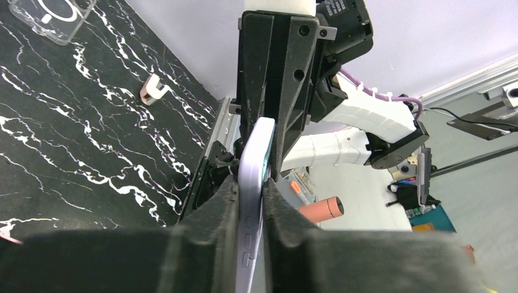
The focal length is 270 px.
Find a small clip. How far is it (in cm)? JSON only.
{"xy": [153, 90], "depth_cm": 49.6}
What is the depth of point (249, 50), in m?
0.200
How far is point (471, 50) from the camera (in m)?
0.620
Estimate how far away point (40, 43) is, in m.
0.378
